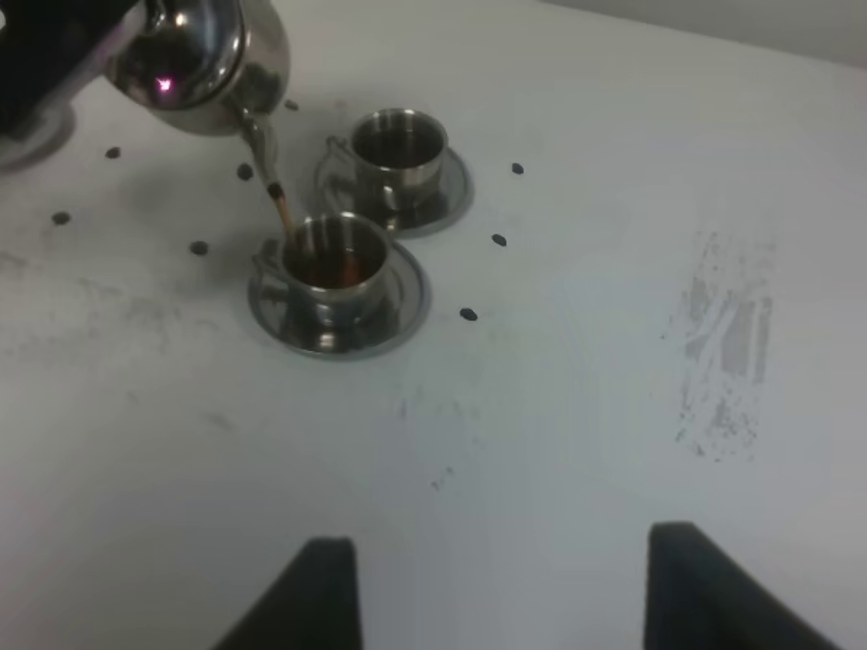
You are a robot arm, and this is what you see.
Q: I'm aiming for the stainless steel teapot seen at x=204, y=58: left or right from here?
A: My answer: left.
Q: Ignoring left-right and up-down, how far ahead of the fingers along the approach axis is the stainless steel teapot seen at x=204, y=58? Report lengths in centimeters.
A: Close to 27.5 cm.
